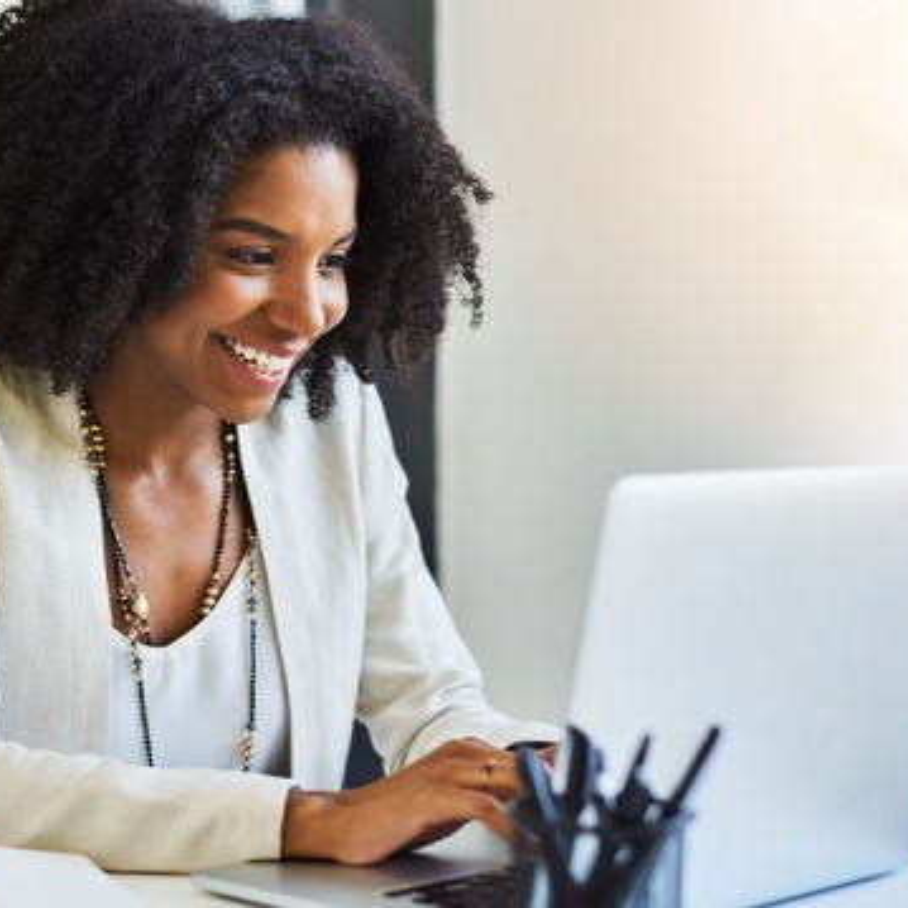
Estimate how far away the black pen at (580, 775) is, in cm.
88.8
